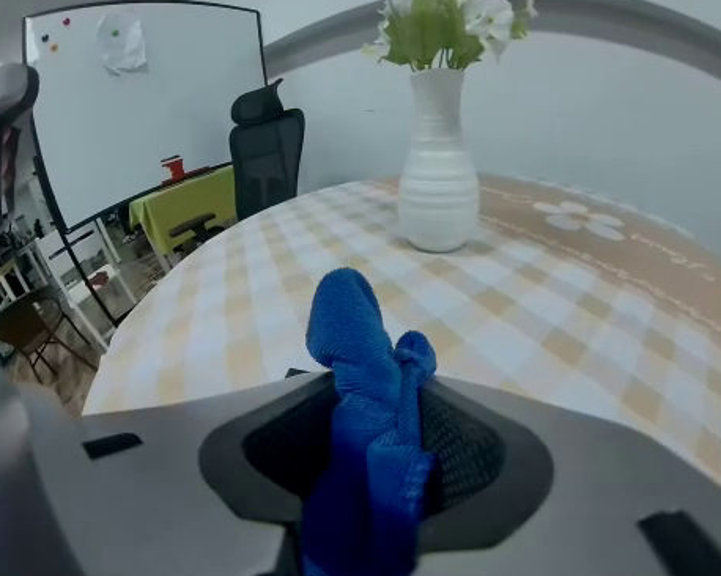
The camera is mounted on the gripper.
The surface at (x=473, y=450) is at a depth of 66mm.
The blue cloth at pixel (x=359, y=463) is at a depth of 93mm.
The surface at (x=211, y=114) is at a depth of 902mm.
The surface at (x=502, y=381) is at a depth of 134mm.
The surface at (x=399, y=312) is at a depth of 202mm.
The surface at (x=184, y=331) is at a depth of 213mm.
